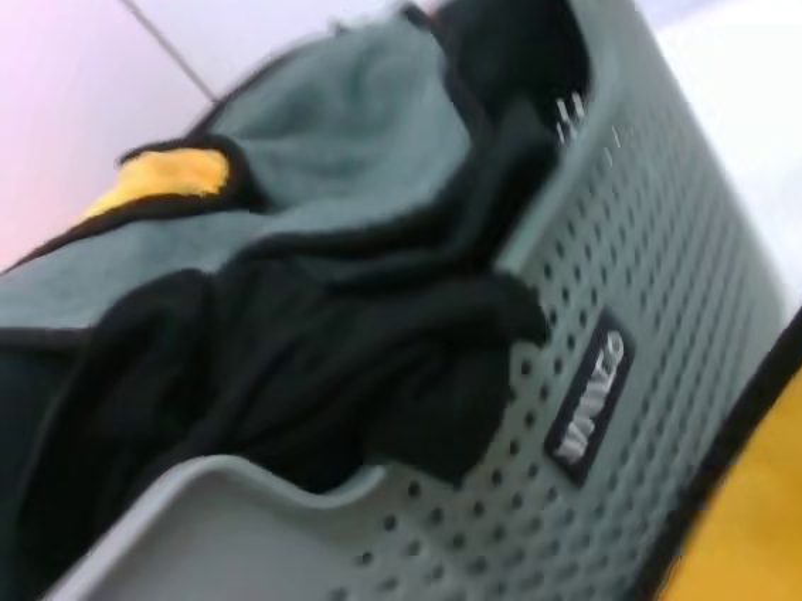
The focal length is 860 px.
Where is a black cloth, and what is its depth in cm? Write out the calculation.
Pixel: (260, 363)
Edge pixels: (40, 444), (545, 321)
Span in the image = √((545 - 40)² + (444 - 321)²) = 520 px
Physical span ≈ 12.1 cm
Depth = focal length · physical span / span in the image = 860 · 12.1 / 520 = 20.0 cm
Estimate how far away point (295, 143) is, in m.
0.366
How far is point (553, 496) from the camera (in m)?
0.253
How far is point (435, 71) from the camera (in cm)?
33.1
